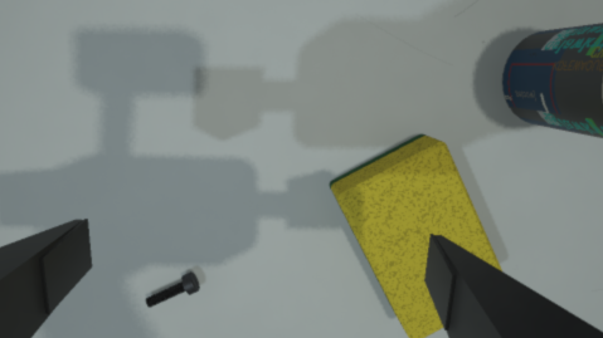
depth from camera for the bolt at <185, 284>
25.4 centimeters.
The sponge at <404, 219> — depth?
23.7 centimeters.
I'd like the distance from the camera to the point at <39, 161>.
24.4 centimeters.
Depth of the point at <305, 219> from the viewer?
26.5 centimeters.
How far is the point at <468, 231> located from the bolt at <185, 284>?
15.2 centimeters.
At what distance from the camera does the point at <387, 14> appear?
24.5 centimeters.
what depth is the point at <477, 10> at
24.9 centimeters.
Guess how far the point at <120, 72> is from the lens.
23.8 centimeters.
